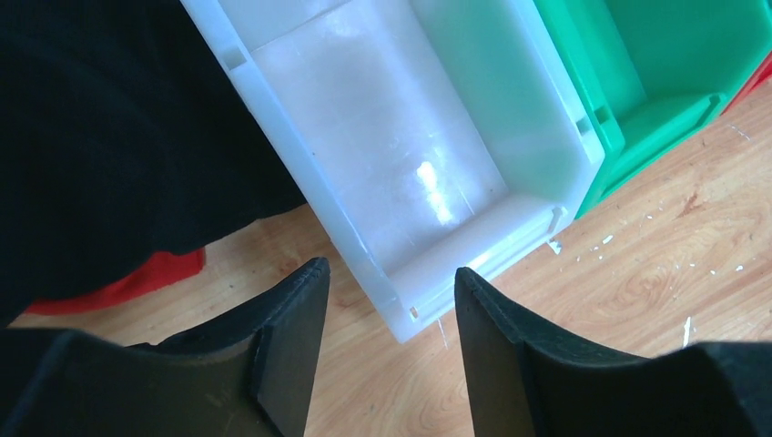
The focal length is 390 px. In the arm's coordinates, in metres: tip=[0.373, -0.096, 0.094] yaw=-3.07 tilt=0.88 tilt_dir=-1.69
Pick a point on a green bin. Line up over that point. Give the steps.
Green bin: at (663, 56)
Spot straight below the gripper: (361, 252)
Offset right in the picture ≈ 0.195 m
Offset up in the picture ≈ 0.129 m
Picture right, in the arm's axes = (cos(yaw), sin(yaw)) = (cos(-3.07), sin(-3.07)) = (-0.997, -0.072)
Picture up, in the arm's axes = (-sin(yaw), cos(yaw)) = (0.072, -0.997)
Move = offset right × picture right + offset up × picture up = 0.195 × (-0.997, -0.072) + 0.129 × (0.072, -0.997) = (-0.185, -0.143) m
Target = tip + move = (0.373, -0.096) + (-0.185, -0.143) = (0.188, -0.239) m
Distance to move = √((-0.185)² + (-0.143)²) = 0.234 m
Lined up to begin with (within 0.02 m)? 0.234 ≥ 0.02, so no
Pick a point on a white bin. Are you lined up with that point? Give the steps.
White bin: at (409, 95)
Spot straight below the gripper: (361, 252)
Offset right in the picture ≈ 0.026 m
Offset up in the picture ≈ 0.091 m
Picture right, in the arm's axes = (cos(yaw), sin(yaw)) = (cos(-3.07), sin(-3.07)) = (-0.997, -0.072)
Picture up, in the arm's axes = (-sin(yaw), cos(yaw)) = (0.072, -0.997)
Move = offset right × picture right + offset up × picture up = 0.026 × (-0.997, -0.072) + 0.091 × (0.072, -0.997) = (-0.019, -0.093) m
Target = tip + move = (0.373, -0.096) + (-0.019, -0.093) = (0.354, -0.189) m
Distance to move = √((-0.019)² + (-0.093)²) = 0.095 m
Lined up (within 0.02 m)? 0.095 ≥ 0.02, so no
